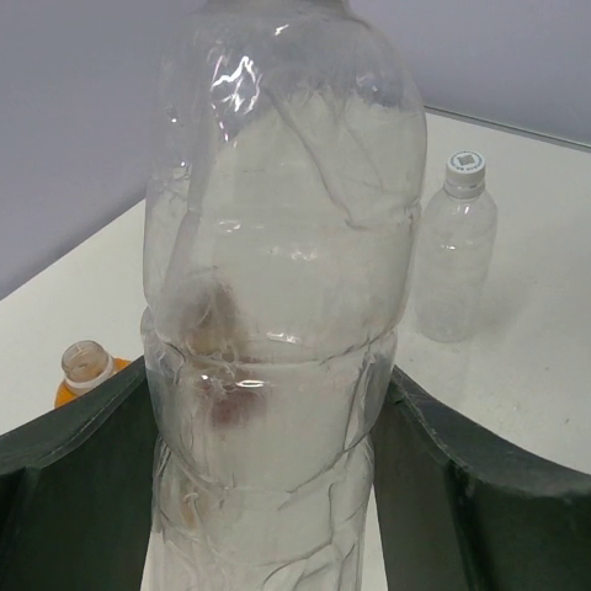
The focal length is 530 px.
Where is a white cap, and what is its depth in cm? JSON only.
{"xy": [464, 166], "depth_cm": 41.1}
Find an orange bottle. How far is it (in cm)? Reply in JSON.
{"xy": [91, 366], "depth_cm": 33.6}
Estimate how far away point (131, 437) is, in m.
0.107
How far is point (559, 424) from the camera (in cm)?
47.9
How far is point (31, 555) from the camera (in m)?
0.067
